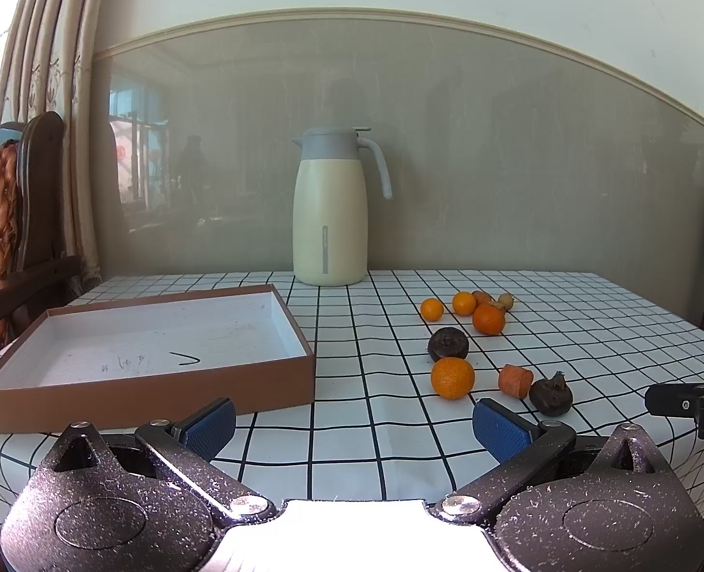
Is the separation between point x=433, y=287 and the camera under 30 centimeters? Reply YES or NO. NO
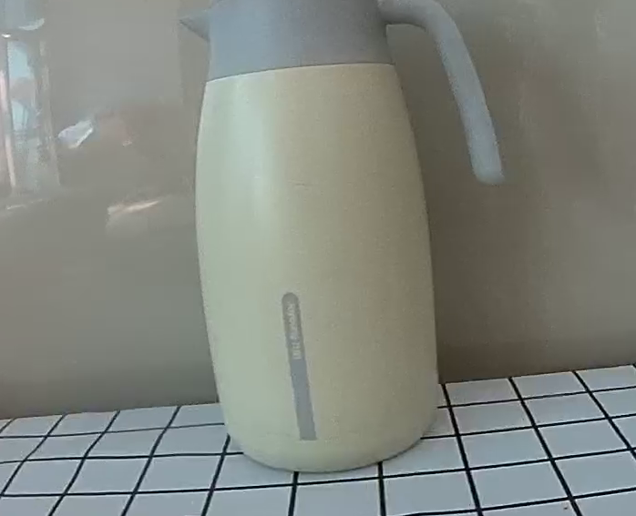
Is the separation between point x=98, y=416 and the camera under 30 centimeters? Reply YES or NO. NO
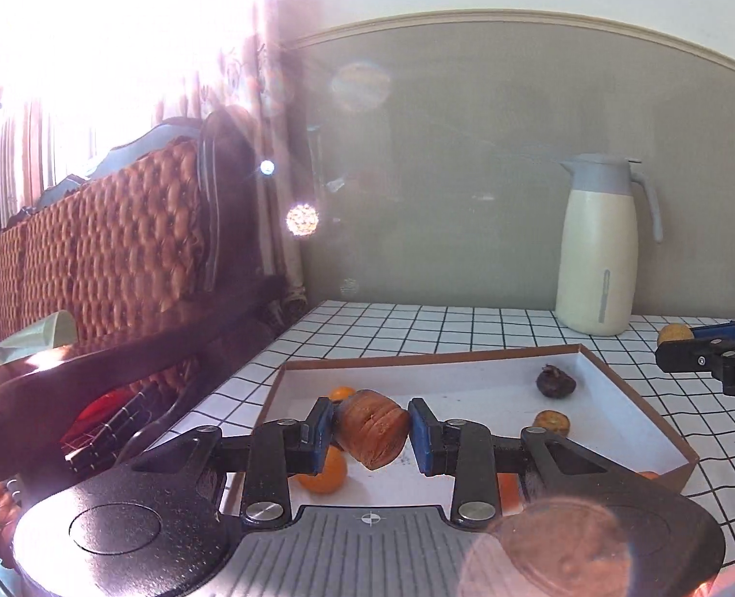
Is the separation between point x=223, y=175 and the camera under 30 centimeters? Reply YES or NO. NO
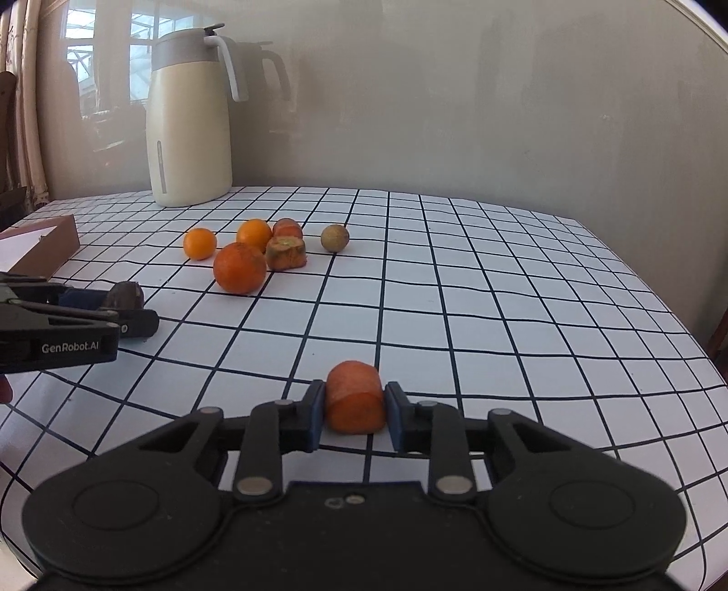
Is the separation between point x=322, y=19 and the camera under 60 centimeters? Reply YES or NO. YES
